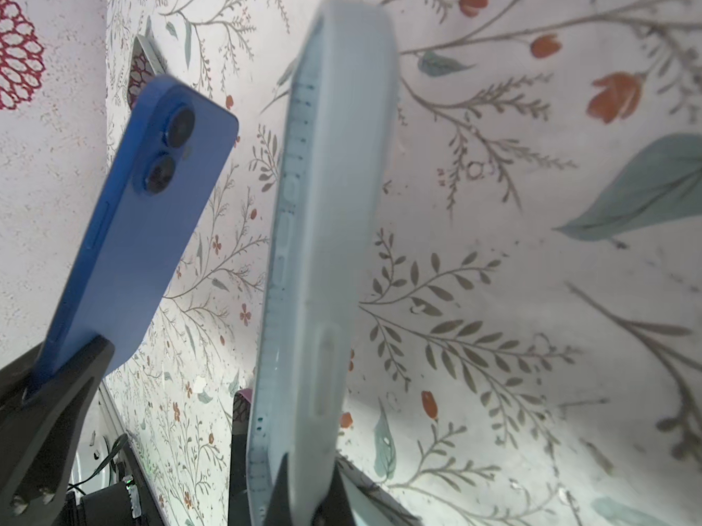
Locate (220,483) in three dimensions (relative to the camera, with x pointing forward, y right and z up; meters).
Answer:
(0.265, -0.106, -0.166)

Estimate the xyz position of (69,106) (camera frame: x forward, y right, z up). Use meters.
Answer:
(0.540, -0.475, 0.245)

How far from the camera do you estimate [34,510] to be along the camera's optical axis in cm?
11.3

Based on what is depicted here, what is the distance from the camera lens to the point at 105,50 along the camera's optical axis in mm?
565

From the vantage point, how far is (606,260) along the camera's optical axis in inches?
4.05

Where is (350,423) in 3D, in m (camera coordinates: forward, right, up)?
(0.167, -0.001, -0.072)

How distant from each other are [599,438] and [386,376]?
7.2 cm

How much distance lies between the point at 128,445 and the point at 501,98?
1.962 ft

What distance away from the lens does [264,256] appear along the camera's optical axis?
0.22 meters

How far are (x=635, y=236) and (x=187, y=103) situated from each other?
0.466ft

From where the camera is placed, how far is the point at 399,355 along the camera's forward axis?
14.7 cm

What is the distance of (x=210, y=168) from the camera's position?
162 mm

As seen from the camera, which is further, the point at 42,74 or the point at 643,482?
the point at 42,74

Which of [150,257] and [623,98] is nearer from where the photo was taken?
[623,98]

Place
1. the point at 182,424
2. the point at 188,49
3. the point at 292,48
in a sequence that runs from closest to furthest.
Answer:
the point at 292,48, the point at 188,49, the point at 182,424

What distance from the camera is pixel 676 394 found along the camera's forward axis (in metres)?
0.09

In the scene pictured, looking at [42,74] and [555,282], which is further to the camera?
[42,74]

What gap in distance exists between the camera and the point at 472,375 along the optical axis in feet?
0.42

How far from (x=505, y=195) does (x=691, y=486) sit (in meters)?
0.08

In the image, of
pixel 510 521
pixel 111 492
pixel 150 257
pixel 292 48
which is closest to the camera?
pixel 510 521

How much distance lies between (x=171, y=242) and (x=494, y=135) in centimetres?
14.4

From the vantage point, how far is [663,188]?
9.6 centimetres

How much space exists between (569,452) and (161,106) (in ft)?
0.53
